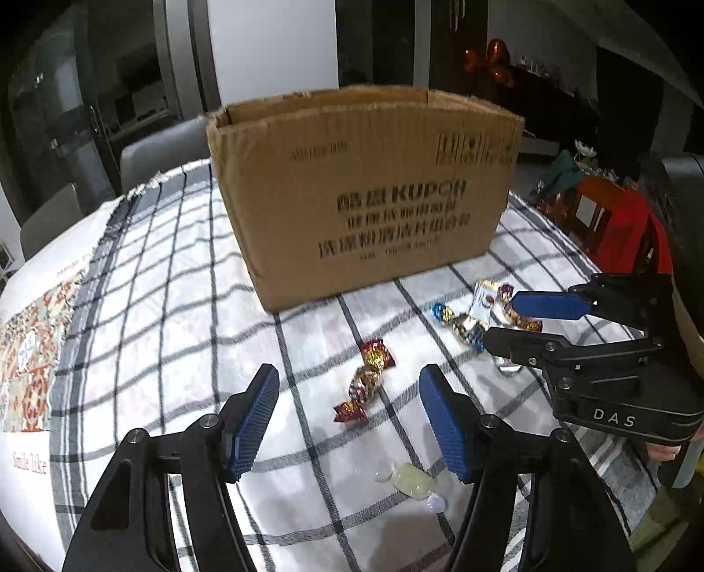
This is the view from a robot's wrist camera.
Estimate depth: the open brown cardboard box @ (x=365, y=189). Tell me briefly.
=> Close to 160 millimetres.
Find the real distance, not the image one, between the pale green candy @ (x=407, y=475) and the red-gold candy @ (x=365, y=381). Tell me briefly.
=> Close to 66 millimetres.
Estimate how far from the lens the pale green candy @ (x=407, y=475) is. Answer in a sentence.
=> I'd estimate 134 millimetres.
